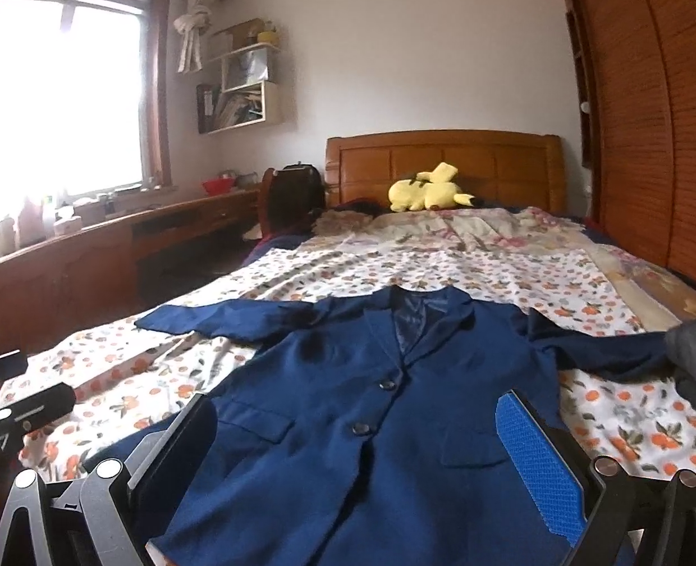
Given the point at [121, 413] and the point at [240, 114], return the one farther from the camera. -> Looks like the point at [240, 114].
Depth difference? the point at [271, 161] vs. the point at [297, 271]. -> About 1338 mm.
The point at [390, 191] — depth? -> About 1907 mm.
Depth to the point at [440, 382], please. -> Around 458 mm.
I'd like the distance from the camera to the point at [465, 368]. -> The point at [465, 368] sits about 491 mm away.
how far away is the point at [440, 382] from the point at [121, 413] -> The distance is about 476 mm.
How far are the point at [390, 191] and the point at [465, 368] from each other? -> Looks like 1558 mm.
